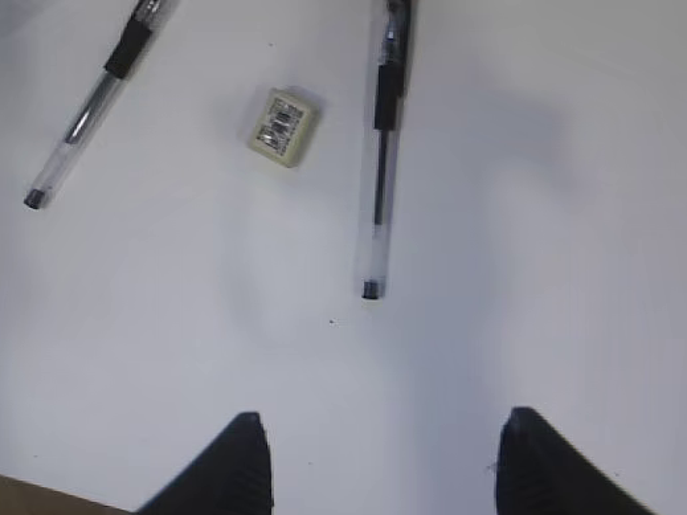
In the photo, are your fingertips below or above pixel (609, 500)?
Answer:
Above.
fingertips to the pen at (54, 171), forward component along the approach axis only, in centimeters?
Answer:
About 24.7 cm.
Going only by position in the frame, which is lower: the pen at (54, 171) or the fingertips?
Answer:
The fingertips.
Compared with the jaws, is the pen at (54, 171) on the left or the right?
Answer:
Left.
